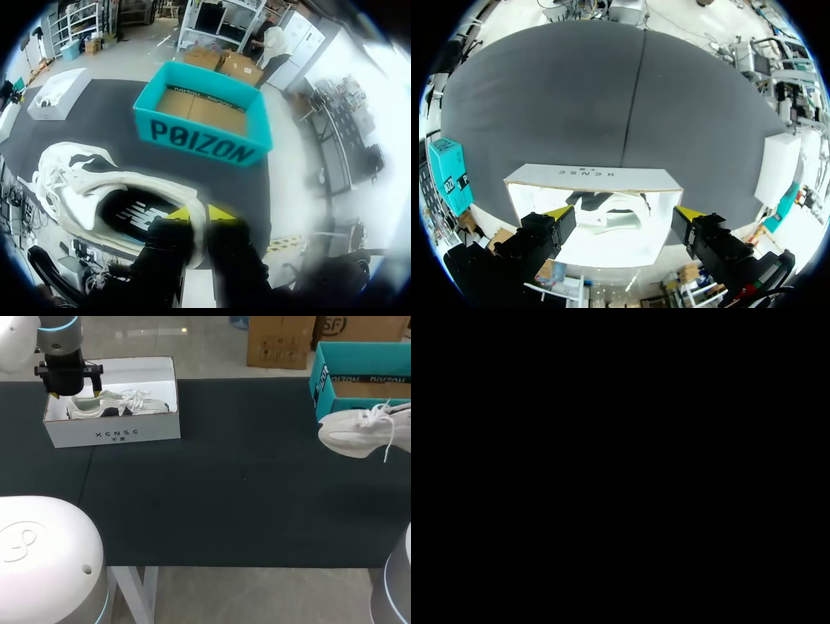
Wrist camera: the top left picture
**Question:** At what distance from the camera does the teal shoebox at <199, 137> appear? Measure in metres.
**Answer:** Roughly 0.369m from the viewpoint.

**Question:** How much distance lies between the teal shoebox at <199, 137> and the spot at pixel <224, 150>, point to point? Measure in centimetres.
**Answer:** 9.1cm or so.

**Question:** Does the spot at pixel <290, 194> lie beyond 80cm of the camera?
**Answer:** yes

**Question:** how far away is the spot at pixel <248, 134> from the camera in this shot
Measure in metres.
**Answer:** 0.528m.

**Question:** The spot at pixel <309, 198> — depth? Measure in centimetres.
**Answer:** That's 146.7cm.

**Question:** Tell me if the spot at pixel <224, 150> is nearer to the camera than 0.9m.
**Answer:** yes

